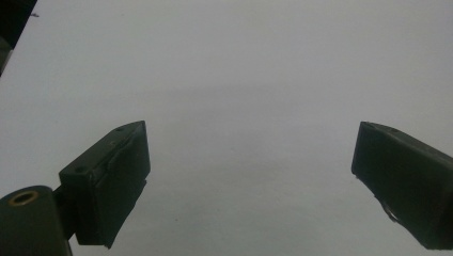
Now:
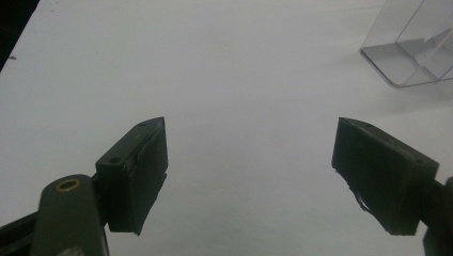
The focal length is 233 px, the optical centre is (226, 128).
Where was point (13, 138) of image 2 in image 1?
[43, 96]
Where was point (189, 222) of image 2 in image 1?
[226, 189]
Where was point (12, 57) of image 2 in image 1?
[34, 14]
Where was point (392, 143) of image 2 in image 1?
on the gripper
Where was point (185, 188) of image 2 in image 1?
[221, 156]
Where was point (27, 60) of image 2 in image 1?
[50, 18]
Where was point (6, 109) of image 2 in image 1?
[34, 66]
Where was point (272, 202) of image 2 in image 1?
[308, 175]
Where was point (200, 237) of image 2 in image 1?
[237, 204]
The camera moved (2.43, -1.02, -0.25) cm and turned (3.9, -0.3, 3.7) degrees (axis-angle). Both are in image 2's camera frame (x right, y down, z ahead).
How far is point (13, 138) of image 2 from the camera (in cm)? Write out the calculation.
Match in image 1: (43, 96)
Lens distortion: small
Corrected for the turn = (43, 96) rotated by (-3.9, 0.3, -3.7) degrees = (45, 124)
Disparity in x = 45 - 13 = 32 px
Pixels from centre = 45 - 226 = -181 px
Depth = (focal length × move right - pixels from centre × move ahead) / disparity = (233 × 2.43 - (-181) × (-0.25)) / 32 = (566.19 - 45.25) / 32 = 520.94 / 32 = 16.3 cm
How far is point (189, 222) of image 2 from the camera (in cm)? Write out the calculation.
Match in image 1: (226, 189)
Lens distortion: small
Corrected for the turn = (226, 189) rotated by (-3.9, 0.3, -3.7) degrees = (232, 206)
Disparity in x = 232 - 189 = 43 px
Pixels from centre = 232 - 226 = 6 px
Depth = (focal length × move right - pixels from centre × move ahead) / disparity = (233 × 2.43 - 6 × (-0.25)) / 43 = (566.19 - (-1.5)) / 43 = 567.69 / 43 = 13.2 cm
